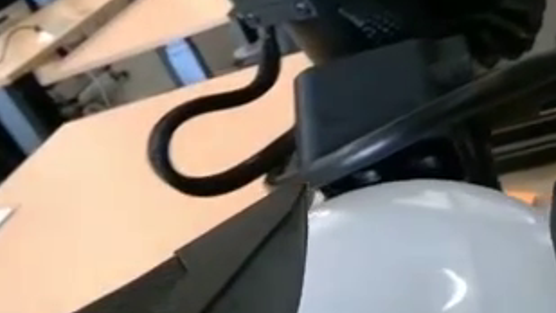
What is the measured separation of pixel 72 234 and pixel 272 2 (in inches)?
33.79

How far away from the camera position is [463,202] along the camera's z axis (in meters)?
0.119

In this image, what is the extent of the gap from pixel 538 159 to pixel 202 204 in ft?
1.602

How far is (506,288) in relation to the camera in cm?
10.6

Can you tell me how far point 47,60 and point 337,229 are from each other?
232.8cm

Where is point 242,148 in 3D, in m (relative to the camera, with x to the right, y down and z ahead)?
(-0.053, -0.015, 0.970)

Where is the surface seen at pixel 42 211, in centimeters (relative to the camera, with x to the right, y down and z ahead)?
(-40.2, 9.2, 111.8)

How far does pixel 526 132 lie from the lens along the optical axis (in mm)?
620

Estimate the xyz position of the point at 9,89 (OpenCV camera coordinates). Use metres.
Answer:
(-1.034, -0.274, 2.498)

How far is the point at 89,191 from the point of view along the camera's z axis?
43.47 inches

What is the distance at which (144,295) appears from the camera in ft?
0.224

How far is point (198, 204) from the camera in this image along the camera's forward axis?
89.2 centimetres

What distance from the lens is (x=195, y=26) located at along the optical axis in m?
1.829

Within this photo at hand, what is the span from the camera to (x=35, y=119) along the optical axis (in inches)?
101.22

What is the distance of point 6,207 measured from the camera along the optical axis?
1.209m

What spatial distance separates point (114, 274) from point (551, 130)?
1.938 ft

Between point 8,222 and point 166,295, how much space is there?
3.863 ft
